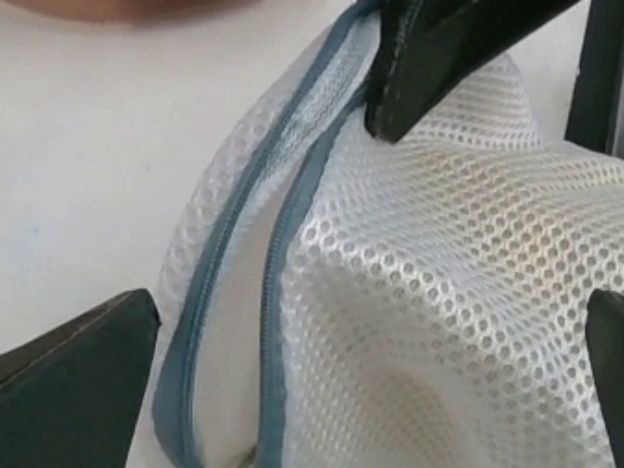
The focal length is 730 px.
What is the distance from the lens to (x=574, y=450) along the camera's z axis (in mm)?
171

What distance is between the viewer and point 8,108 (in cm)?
49.1

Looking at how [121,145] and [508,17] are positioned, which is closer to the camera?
[508,17]

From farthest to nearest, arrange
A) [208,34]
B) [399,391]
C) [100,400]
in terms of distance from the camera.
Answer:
[208,34] → [399,391] → [100,400]

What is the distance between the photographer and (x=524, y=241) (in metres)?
0.188

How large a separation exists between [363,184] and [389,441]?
7.4 centimetres

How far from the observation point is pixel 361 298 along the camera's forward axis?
176 millimetres

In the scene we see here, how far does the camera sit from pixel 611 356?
13.1 cm

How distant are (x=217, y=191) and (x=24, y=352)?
7.1 centimetres

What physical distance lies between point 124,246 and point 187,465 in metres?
0.266

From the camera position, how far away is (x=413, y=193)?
7.73 inches

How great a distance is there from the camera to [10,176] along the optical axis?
0.466 meters

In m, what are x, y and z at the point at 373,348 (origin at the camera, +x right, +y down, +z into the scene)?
(0.016, 0.029, 0.184)

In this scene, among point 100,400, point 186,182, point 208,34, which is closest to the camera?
point 100,400

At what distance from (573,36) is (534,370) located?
474 millimetres

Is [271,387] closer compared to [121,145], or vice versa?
[271,387]

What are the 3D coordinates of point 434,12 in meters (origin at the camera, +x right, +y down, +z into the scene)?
(0.031, -0.057, 0.183)

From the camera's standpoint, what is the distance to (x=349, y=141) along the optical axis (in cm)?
19.8

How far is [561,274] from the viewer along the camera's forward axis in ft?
0.593

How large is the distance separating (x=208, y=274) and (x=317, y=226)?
0.092 feet

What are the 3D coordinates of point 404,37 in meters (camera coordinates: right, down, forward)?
(0.024, -0.050, 0.185)

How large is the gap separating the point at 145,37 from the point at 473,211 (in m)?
0.397

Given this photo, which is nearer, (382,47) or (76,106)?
(382,47)
